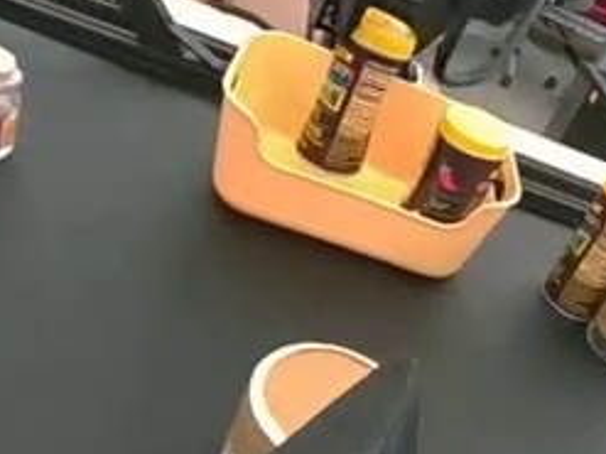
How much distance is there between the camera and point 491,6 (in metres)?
0.430

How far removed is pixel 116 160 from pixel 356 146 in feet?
0.514

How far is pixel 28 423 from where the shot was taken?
1.184ft

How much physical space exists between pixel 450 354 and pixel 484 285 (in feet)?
0.306

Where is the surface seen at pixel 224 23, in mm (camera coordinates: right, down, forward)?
(-68, -186, 758)

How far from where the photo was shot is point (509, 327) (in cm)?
53.3

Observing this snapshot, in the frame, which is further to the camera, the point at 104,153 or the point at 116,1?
the point at 116,1

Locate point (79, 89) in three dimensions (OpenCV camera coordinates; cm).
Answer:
(-15.3, -9.6, 60.0)

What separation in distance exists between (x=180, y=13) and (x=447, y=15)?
0.336 m

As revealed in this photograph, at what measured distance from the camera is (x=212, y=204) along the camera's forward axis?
539 mm

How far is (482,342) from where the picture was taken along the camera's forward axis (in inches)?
19.97

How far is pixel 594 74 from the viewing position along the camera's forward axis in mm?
2429

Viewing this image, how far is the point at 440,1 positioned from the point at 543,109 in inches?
125.82

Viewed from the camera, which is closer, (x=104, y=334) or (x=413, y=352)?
(x=104, y=334)

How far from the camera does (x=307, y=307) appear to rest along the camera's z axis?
484mm

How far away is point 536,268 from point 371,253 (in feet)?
0.515

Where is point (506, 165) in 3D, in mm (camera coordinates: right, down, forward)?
(145, -44, 553)

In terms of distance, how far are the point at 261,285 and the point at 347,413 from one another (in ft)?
1.319

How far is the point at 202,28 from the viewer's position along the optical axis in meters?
0.731

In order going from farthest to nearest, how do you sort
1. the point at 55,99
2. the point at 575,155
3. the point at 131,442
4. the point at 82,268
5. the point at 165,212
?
1. the point at 575,155
2. the point at 55,99
3. the point at 165,212
4. the point at 82,268
5. the point at 131,442

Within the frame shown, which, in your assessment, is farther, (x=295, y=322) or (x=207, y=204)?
(x=207, y=204)

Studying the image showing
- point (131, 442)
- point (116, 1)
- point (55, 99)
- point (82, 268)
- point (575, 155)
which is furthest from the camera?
point (575, 155)

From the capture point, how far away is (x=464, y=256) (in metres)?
0.531
